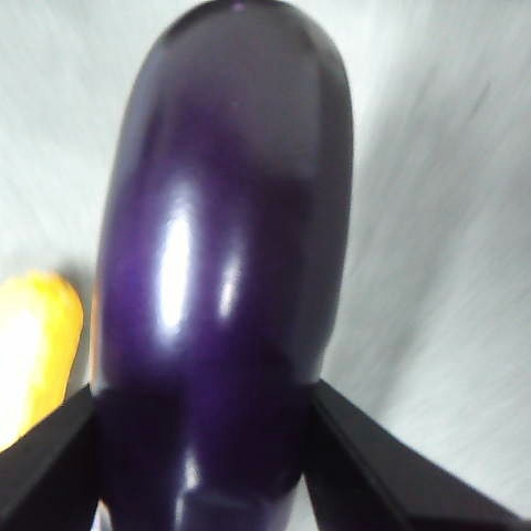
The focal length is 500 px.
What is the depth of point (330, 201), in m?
0.09
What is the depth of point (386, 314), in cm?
23.2
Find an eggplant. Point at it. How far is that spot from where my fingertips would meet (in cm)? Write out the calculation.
Where the fingertips would meet: pixel (206, 383), depth: about 12.3 cm
Eggplant: pixel (221, 266), depth: about 7.7 cm
Ahead = object depth - fingertip depth = 7.7 - 12.3 = -4.6 cm
Right of the fingertips: about 0.2 cm
Down from the fingertips: about -2.9 cm
Straight-line distance = sqrt(ahead^2 + right^2 + down^2) = sqrt((-4.6)^2 + 0.2^2 + (-2.9)^2) = 5.4 cm
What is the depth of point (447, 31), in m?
0.23
